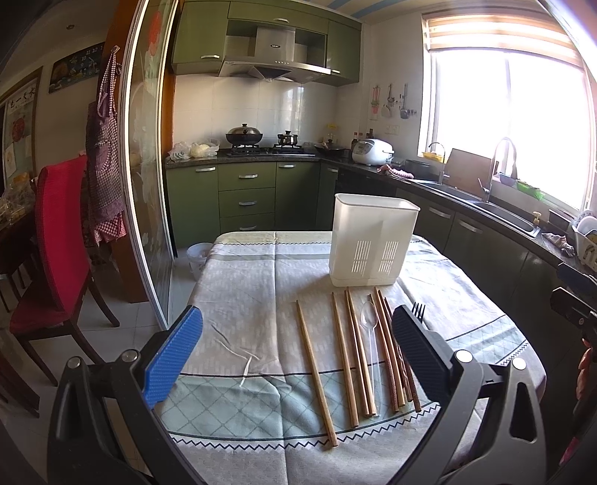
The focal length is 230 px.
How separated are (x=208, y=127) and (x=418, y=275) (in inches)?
83.53

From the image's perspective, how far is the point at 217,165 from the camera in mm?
1569

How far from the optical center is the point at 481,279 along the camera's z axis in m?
0.752

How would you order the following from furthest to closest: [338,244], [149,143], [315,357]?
[149,143]
[338,244]
[315,357]

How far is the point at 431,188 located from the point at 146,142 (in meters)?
1.525

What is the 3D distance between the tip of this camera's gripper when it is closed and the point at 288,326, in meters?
0.204

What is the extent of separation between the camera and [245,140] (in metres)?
1.736

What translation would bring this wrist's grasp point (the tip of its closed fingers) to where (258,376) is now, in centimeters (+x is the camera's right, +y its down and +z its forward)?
(-4.4, 12.1, 10.7)

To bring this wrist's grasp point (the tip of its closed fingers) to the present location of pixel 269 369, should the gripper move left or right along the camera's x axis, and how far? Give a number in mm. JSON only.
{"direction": "left", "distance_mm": 33}

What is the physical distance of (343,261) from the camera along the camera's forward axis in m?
0.383

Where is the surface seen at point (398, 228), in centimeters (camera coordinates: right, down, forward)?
(17.0, -2.6, 35.7)

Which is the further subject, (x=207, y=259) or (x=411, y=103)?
(x=411, y=103)

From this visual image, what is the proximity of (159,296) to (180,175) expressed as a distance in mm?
914

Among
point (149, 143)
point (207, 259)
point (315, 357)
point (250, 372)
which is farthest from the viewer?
point (149, 143)

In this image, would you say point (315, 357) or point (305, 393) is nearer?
point (305, 393)

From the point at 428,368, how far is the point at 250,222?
189.8 cm

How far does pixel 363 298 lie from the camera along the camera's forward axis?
38.2cm

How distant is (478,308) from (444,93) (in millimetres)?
1808

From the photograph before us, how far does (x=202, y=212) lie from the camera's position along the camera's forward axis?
1684 mm

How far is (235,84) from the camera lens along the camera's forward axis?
1.752 metres

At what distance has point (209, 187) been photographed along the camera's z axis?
1.619 m

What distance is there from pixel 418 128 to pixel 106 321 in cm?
263.7

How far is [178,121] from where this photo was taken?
1.700m

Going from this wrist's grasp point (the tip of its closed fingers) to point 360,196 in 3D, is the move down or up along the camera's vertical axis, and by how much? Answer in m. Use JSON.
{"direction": "up", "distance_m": 0.121}

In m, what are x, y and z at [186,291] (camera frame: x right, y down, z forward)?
(-0.735, 0.317, 1.392)

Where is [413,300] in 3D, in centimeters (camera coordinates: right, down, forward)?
(21.5, 10.3, 37.4)
